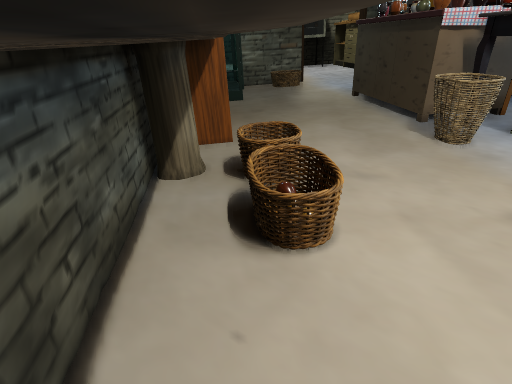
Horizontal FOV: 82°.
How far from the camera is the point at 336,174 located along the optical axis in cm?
106.6

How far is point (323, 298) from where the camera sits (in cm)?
86.2

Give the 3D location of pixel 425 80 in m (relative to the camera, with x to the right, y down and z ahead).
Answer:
(1.304, -0.858, 2.282)

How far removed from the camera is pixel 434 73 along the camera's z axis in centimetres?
222.3

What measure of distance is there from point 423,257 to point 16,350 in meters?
1.10

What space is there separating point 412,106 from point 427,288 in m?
2.04

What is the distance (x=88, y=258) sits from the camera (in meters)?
0.86

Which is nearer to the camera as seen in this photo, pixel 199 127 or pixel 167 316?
pixel 167 316

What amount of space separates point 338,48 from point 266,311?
7.21m

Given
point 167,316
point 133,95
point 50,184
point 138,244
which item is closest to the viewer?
point 50,184

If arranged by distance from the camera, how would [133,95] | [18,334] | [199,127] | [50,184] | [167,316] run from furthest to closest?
[199,127], [133,95], [167,316], [50,184], [18,334]

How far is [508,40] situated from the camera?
218.7 cm

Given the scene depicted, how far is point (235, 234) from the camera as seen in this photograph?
1.17 m

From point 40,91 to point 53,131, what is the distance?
0.10m

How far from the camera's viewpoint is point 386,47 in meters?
2.74

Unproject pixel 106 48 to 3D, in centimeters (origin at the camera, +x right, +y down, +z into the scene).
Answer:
(-60.3, -57.8, 119.5)

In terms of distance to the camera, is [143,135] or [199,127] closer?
[143,135]

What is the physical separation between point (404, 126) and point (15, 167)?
2427 millimetres

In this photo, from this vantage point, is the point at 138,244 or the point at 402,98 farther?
the point at 402,98

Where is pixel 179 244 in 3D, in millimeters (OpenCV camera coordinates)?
(-291, 200, 1128)

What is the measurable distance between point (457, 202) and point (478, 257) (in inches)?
14.97

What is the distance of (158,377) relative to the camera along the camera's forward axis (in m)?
0.68

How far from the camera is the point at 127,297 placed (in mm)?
905
